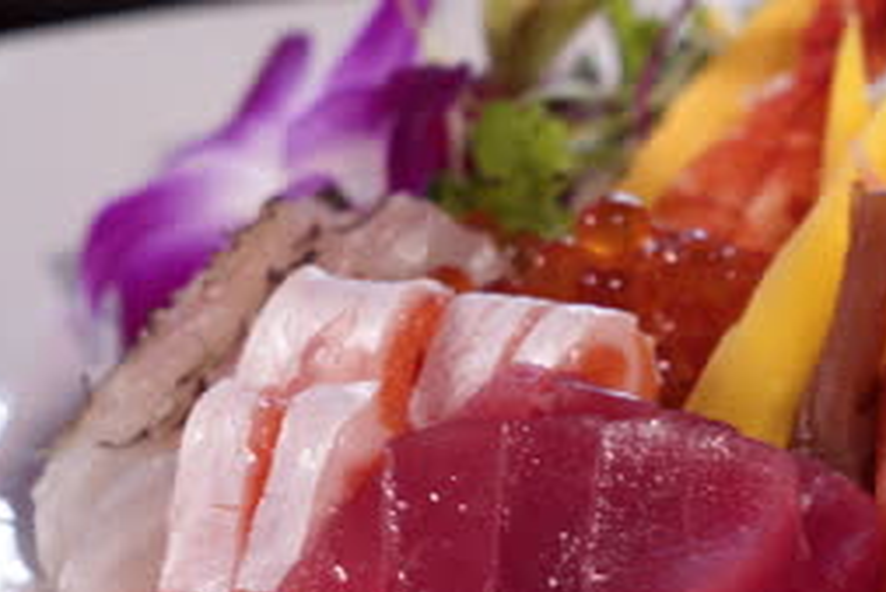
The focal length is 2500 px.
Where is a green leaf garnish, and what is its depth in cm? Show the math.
Location: (516, 169)
Edge pixels: (499, 225), (537, 103)
Apparent span = sqrt((537 - 499)^2 + (225 - 103)^2) = 128 px
Physical span ≈ 1.8 cm
Depth = focal length * physical span / apparent span = 2500 * 1.8 / 128 = 35.2 cm
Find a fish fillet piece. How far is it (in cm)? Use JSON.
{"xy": [572, 576], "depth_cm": 24.4}
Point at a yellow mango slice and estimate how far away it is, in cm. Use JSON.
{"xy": [800, 296], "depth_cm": 28.3}
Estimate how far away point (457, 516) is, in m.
0.25
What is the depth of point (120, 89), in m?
0.43
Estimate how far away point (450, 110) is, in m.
0.37
